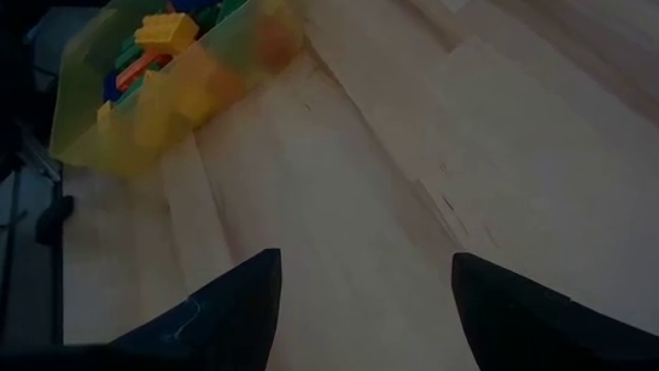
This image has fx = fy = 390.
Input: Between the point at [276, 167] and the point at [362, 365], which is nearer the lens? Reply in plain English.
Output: Looking at the point at [362, 365] and the point at [276, 167], the camera sits closer to the point at [362, 365].
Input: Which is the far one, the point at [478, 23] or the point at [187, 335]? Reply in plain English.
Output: Of the point at [478, 23] and the point at [187, 335], the one with the larger depth is the point at [478, 23].
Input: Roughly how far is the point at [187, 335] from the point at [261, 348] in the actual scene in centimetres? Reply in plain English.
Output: The distance of the point at [187, 335] from the point at [261, 348] is about 3.1 centimetres.
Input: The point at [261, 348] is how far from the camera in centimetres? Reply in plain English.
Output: The distance between the lens and the point at [261, 348] is 8.7 centimetres.
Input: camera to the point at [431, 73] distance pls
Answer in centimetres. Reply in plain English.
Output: Seen from the camera, the point at [431, 73] lies at a depth of 26.7 centimetres.
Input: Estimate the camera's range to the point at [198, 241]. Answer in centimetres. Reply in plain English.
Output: The distance from the camera to the point at [198, 241] is 31.4 centimetres.
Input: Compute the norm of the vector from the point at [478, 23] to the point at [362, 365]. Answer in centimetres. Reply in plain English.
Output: Going straight from the point at [478, 23] to the point at [362, 365] covers 22.8 centimetres.
